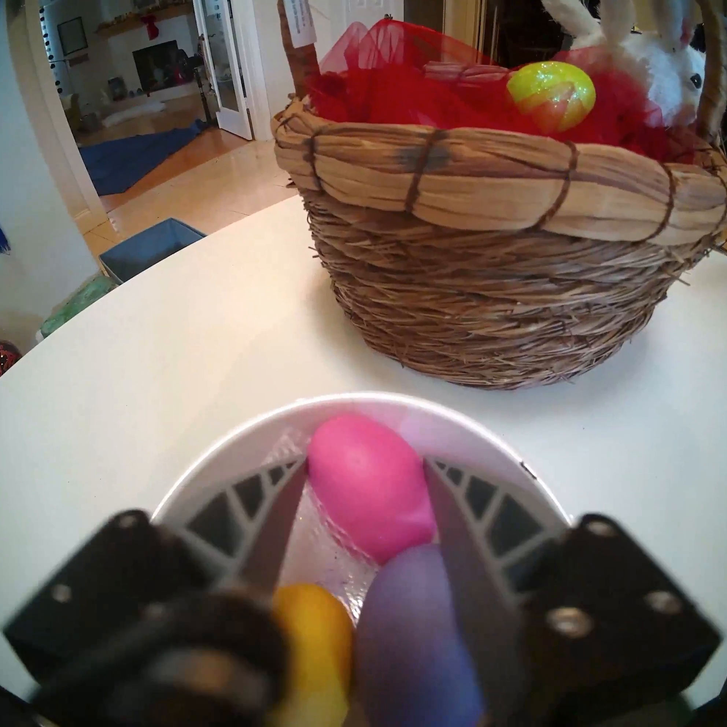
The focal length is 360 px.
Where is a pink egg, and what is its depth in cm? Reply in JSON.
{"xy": [364, 470], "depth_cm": 11.5}
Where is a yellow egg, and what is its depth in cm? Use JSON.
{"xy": [553, 92], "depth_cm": 13.7}
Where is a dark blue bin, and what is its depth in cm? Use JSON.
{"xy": [156, 243], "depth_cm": 131.7}
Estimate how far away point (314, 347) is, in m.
0.220
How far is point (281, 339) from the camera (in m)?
0.225
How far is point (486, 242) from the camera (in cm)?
11.3
